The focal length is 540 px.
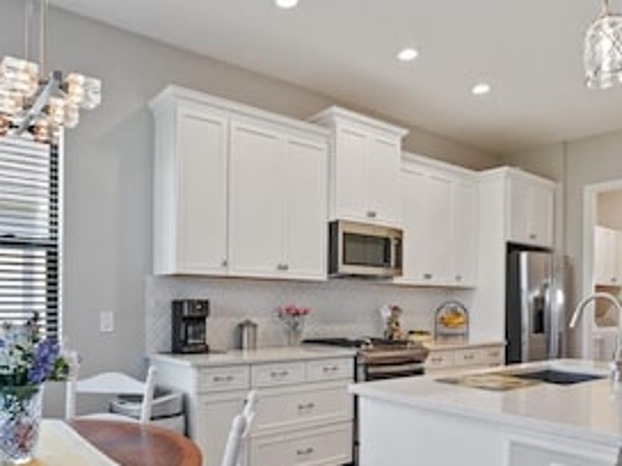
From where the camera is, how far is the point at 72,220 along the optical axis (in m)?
3.18

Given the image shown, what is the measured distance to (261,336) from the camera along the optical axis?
4003 millimetres

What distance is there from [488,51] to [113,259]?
2885 millimetres

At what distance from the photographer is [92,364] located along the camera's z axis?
313 cm

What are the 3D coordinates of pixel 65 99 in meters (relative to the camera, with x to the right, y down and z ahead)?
(-0.83, -0.43, 1.83)

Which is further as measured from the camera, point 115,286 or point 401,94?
point 401,94

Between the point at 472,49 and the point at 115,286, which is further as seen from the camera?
the point at 472,49

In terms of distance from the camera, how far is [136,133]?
11.6ft

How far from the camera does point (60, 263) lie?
310 centimetres

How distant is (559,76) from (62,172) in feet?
11.9

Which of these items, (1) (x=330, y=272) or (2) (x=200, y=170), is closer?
(2) (x=200, y=170)

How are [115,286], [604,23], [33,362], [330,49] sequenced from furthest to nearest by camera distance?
[330,49] → [115,286] → [604,23] → [33,362]

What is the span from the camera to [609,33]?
2.07 m

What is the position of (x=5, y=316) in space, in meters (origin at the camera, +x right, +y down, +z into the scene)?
(-1.74, 0.48, 2.89)

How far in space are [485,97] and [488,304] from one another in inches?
74.2

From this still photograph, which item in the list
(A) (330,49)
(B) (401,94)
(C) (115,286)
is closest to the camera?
(C) (115,286)

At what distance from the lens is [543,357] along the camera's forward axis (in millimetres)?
5327

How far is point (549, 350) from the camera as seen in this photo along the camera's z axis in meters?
5.36

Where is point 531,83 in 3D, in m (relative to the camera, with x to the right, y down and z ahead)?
(1.66, -1.09, 4.62)

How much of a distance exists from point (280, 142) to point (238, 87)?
1.92ft

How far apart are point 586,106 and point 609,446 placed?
4316 millimetres

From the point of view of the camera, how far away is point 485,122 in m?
5.54

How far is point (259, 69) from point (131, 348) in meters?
2.26
